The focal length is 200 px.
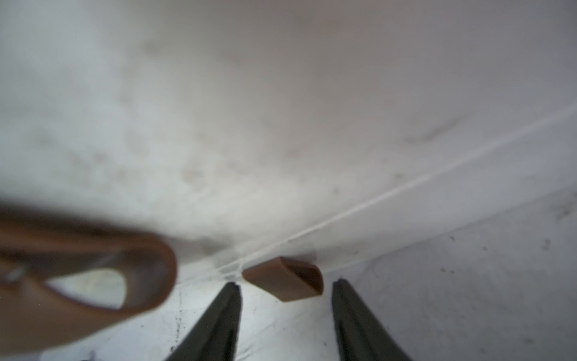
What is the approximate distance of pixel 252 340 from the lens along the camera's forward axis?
134 mm

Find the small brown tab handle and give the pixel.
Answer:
[281, 281]

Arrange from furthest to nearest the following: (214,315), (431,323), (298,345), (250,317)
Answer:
(250,317)
(298,345)
(431,323)
(214,315)

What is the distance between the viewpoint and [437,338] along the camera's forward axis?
8.8 centimetres

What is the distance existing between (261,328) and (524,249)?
141 millimetres

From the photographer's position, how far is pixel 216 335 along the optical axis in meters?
0.06

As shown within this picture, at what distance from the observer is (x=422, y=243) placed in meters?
0.10

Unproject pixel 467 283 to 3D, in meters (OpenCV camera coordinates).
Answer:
(0.080, 0.044, 0.089)

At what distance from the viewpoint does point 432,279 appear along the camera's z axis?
0.10 metres

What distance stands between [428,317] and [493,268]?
0.110 ft

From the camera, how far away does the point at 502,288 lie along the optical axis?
0.08 meters

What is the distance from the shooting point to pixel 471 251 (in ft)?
0.30

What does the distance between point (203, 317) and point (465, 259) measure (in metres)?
0.11

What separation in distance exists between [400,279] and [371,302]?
0.062 ft

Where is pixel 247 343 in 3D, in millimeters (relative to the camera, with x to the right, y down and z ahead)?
(-25, 104, 135)

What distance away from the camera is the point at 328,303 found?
4.60 inches

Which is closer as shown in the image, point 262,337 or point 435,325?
point 435,325

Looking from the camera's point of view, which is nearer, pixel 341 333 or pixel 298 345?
pixel 341 333
